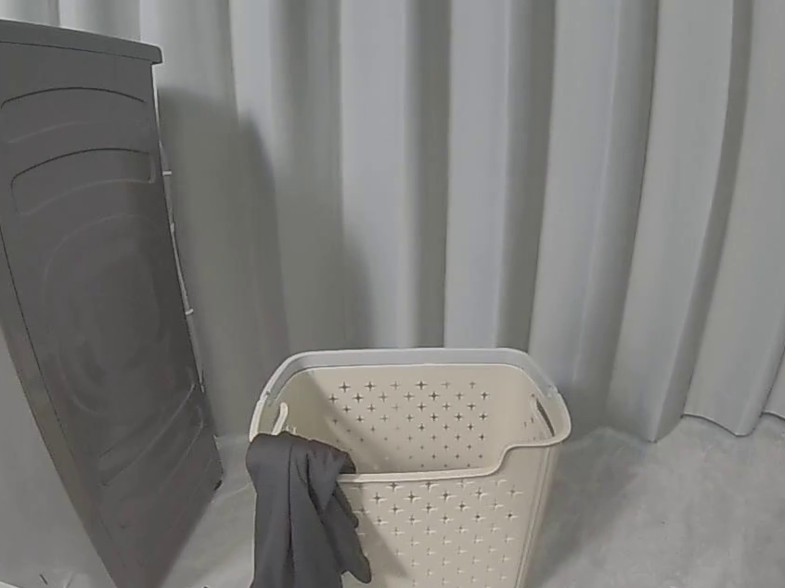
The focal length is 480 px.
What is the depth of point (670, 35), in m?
0.747
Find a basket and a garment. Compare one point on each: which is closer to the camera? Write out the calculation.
Basket: at (444, 479), depth ≈ 53.4 cm
Garment: at (297, 532), depth ≈ 48.1 cm
Depths: 48.1 < 53.4
Answer: garment
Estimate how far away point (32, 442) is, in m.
0.477
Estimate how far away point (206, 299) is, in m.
0.938
